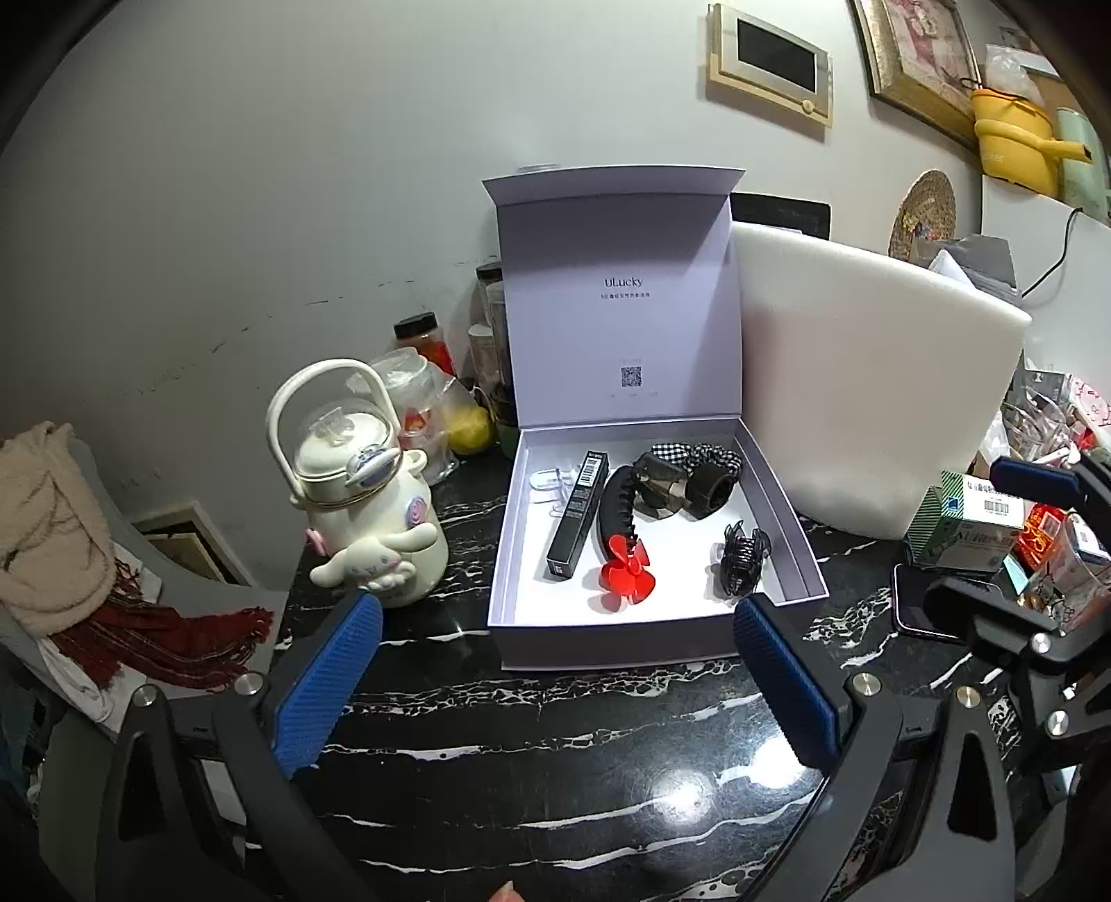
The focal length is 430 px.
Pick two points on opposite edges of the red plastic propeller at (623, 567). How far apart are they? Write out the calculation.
True span ≈ 3.8 cm
Endpoints: (605, 563), (652, 575)
Apparent span = √((652 − 605)² + (575 − 563)²) = 49 px
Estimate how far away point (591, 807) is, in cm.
19.4
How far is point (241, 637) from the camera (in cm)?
59.5
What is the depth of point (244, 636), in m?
0.597
